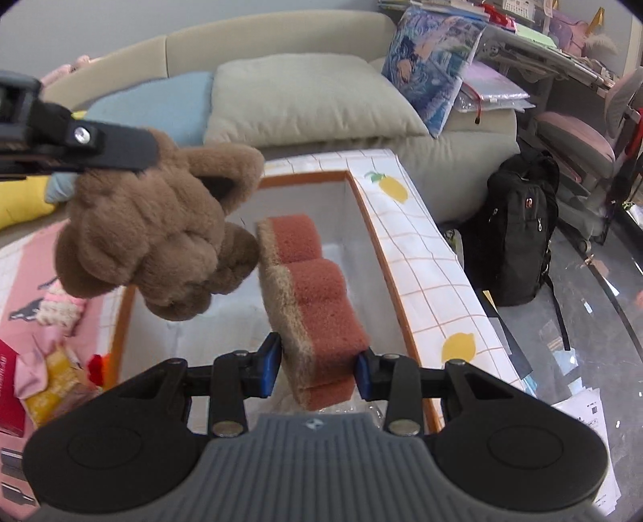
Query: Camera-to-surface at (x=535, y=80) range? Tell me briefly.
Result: I'd estimate 100.5cm.
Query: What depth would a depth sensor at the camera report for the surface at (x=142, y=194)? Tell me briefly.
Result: I'd say 9.9cm.
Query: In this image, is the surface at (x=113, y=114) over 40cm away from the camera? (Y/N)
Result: Y
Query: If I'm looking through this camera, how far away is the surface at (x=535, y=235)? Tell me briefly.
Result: Approximately 65.9cm.
